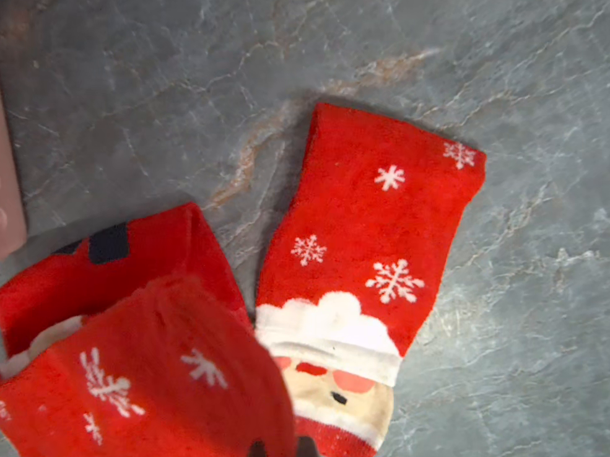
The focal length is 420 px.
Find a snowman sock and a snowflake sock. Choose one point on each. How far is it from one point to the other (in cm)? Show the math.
Snowman sock: at (93, 272), depth ~ 18.8 cm
Snowflake sock: at (391, 182), depth ~ 18.8 cm
Difference across the image ~ 13.9 cm
Depth difference = 18.8 - 18.8 = 0.0 cm
Straight-line distance = sqrt(difference across the image**2 + depth difference**2) = sqrt(13.9**2 + 0.0**2) = 13.9 cm
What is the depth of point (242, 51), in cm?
18.7
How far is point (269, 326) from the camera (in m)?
0.20
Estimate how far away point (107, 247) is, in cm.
19.1
